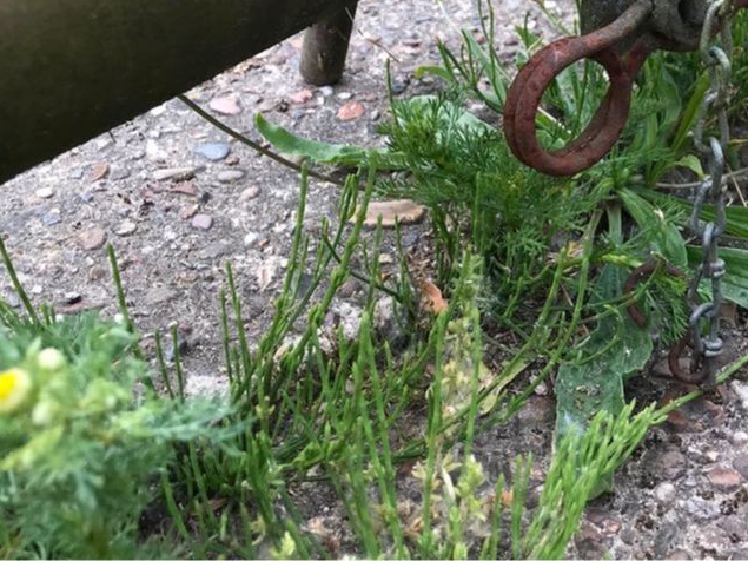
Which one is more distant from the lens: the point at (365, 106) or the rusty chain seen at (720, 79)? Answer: Comparing the rusty chain seen at (720, 79) and the point at (365, 106), the more distant object is the point at (365, 106).
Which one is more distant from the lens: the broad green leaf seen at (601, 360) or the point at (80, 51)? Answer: Comparing the point at (80, 51) and the broad green leaf seen at (601, 360), the more distant object is the broad green leaf seen at (601, 360).
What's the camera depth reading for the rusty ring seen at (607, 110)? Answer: In this image, the depth of the rusty ring seen at (607, 110) is roughly 67.5 centimetres.
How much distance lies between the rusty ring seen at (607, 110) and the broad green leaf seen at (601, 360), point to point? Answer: In the real scene, the rusty ring seen at (607, 110) and the broad green leaf seen at (601, 360) are separated by 9.8 centimetres, point to point.
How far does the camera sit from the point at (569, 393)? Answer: Looking through the camera, the point at (569, 393) is about 70.4 centimetres away.
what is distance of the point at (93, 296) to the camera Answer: The point at (93, 296) lies at roughly 76.6 centimetres from the camera.
